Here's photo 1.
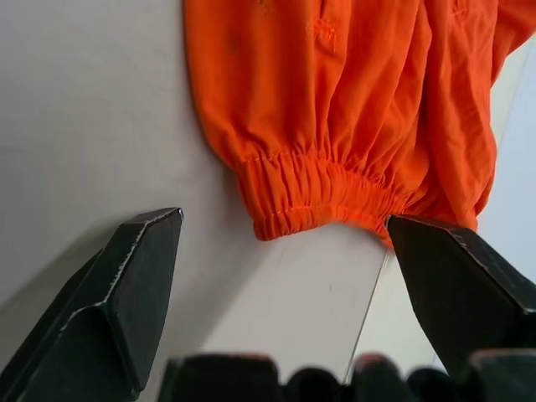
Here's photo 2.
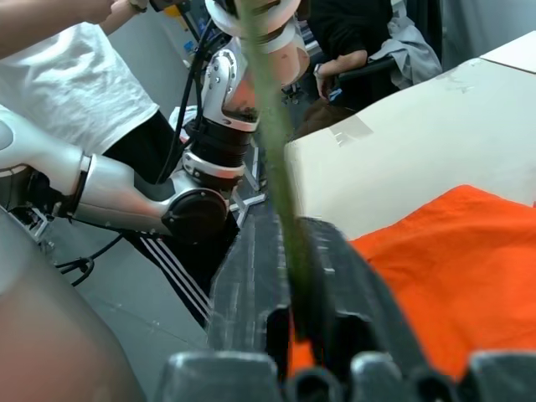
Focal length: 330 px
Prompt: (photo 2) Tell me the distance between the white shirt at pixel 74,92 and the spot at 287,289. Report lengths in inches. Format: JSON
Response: {"estimate_in": 37.2}

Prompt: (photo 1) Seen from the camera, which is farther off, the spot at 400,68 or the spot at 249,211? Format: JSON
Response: {"estimate": "spot at 400,68"}

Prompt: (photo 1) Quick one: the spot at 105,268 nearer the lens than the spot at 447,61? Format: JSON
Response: {"estimate": true}

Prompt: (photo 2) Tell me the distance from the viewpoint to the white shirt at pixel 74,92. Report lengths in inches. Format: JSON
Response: {"estimate_in": 32.4}

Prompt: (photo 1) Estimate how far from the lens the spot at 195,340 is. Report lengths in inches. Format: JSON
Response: {"estimate_in": 4.7}

